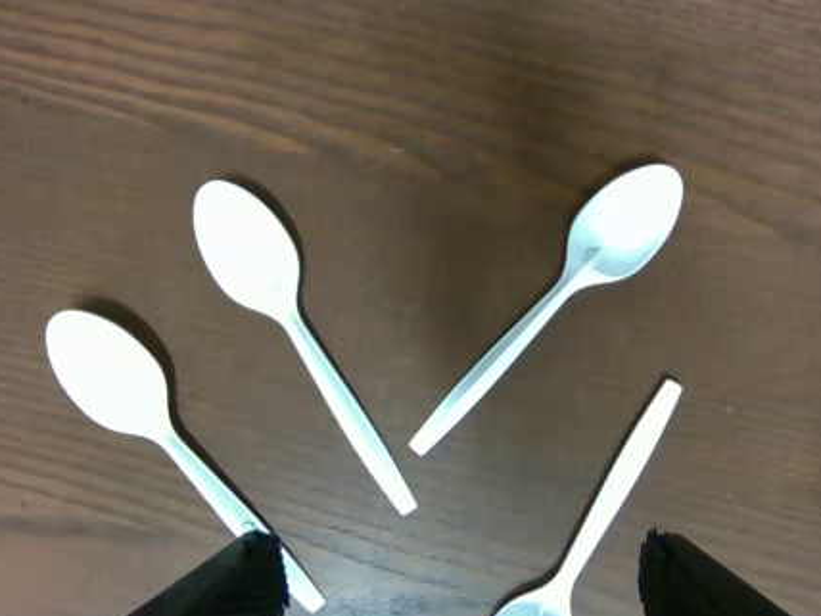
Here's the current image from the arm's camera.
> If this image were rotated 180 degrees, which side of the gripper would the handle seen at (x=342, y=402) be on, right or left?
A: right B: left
A
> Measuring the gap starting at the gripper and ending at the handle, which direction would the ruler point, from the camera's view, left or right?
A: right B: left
B
